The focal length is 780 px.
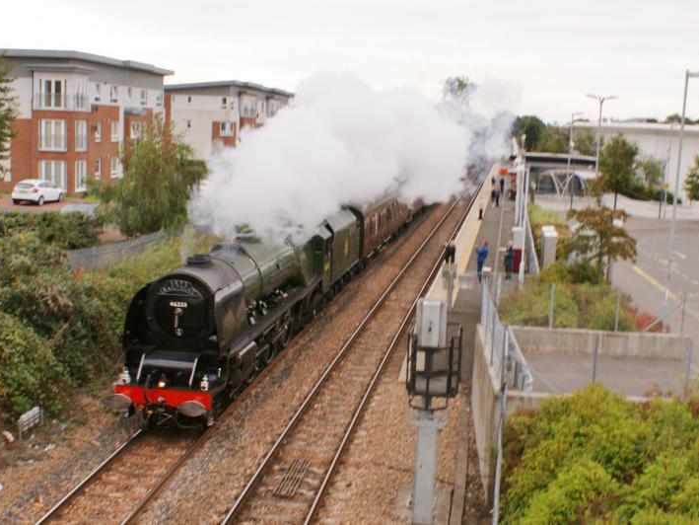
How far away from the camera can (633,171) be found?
56.7m

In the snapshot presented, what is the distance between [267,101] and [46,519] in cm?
6861

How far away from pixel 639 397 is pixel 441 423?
10.9 feet

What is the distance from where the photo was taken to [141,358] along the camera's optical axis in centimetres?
1329

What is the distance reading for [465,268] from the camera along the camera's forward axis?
24.5 metres

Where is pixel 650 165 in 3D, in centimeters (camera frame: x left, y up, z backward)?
(-2509, 810, -6529)

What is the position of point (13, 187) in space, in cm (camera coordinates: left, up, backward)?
(1947, 437, -4462)

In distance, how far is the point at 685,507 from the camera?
26.9ft

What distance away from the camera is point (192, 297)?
42.9 feet

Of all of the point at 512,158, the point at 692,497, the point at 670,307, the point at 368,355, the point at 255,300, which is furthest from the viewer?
the point at 512,158

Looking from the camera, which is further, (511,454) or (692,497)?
(511,454)

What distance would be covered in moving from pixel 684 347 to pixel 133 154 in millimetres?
18146

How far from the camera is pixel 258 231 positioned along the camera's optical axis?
17.5m

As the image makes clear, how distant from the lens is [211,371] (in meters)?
13.5

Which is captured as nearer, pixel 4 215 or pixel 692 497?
pixel 692 497

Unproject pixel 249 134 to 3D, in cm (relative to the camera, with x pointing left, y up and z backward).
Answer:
(255, 327, -1983)

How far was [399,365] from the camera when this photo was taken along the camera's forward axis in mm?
17727

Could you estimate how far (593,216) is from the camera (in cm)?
2081

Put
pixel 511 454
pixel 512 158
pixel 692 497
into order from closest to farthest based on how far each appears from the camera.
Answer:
pixel 692 497
pixel 511 454
pixel 512 158

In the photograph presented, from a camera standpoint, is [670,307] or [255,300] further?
[670,307]

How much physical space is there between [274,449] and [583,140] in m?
59.2

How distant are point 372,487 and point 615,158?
4068cm

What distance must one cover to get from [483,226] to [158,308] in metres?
22.3
